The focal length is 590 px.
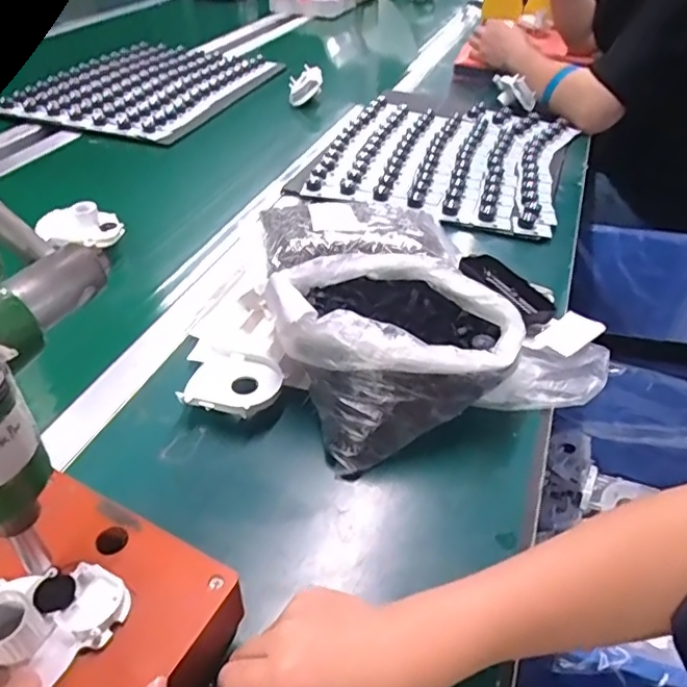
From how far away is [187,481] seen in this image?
450mm

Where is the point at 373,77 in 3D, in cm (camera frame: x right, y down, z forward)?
(10.2, -91.4, 203.2)

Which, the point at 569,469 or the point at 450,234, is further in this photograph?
the point at 569,469

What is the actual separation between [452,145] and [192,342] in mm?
561

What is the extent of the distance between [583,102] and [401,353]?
0.761m

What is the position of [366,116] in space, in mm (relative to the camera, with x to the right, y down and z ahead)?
(39, -382, 994)

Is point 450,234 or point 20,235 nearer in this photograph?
point 20,235

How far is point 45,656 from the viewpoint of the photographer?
28.7 centimetres

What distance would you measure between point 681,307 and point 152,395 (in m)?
0.925

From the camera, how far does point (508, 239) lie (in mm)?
736

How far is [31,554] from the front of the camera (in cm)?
27.6

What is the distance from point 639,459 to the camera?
2.809ft

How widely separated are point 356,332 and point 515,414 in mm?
163

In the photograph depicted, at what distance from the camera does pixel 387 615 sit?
319 millimetres

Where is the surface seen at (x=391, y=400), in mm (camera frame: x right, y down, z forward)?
(37, 44, 455)

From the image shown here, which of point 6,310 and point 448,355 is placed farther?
point 448,355

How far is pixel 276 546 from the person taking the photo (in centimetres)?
41.0

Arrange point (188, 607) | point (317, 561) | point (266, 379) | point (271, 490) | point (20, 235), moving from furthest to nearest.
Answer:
point (266, 379)
point (271, 490)
point (317, 561)
point (188, 607)
point (20, 235)

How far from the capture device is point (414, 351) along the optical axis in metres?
0.458

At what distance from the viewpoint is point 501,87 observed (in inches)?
42.29

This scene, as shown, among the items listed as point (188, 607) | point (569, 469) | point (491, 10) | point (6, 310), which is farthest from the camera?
point (491, 10)

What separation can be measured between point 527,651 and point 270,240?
471mm

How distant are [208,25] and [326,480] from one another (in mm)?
1586
